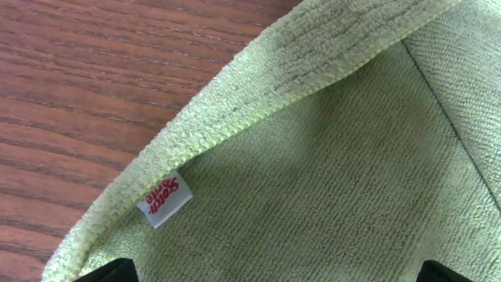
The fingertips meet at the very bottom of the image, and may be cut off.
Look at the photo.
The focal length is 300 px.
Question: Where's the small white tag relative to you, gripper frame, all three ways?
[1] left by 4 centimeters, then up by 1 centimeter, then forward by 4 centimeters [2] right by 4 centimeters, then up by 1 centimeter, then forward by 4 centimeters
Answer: [1]

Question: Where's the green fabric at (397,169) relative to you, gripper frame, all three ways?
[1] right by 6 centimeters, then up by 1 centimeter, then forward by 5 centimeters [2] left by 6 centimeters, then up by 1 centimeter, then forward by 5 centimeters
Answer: [1]

